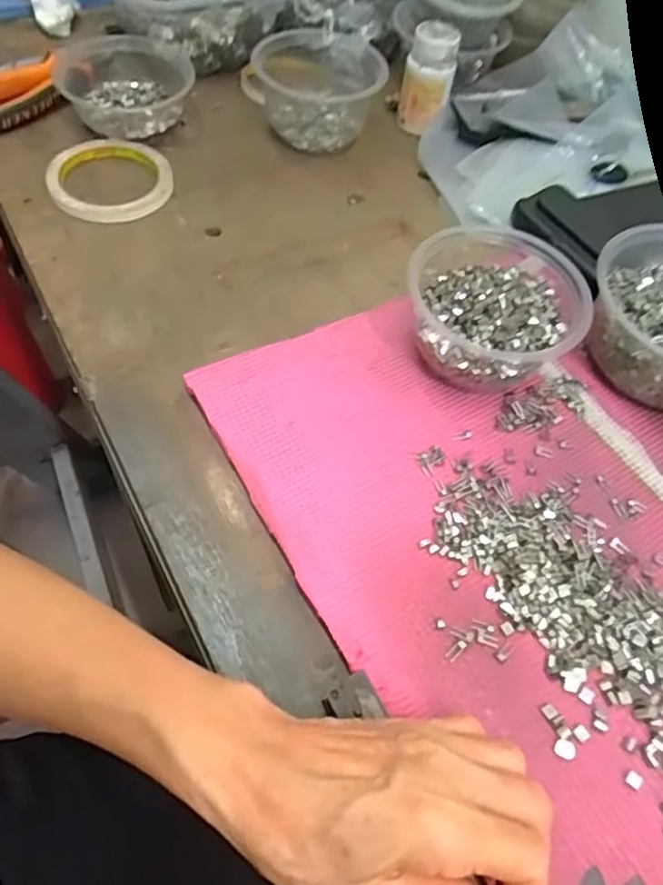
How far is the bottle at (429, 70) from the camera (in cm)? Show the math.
Endpoints: (440, 20), (417, 136)
Actual size: about 10.8 cm
Size in pixels = sqrt((440 - 417)^2 + (136 - 20)^2) = 118 px
Focal length: about 630 px
Depth = focal length * actual size / size in pixels = 630 * 10.8 / 118 = 57.7 cm
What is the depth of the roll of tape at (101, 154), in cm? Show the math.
Endpoints: (45, 182), (174, 182)
Actual size: about 10.7 cm
Size in pixels = 174 - 45 = 129 px
Depth = focal length * actual size / size in pixels = 630 * 10.7 / 129 = 52.3 cm
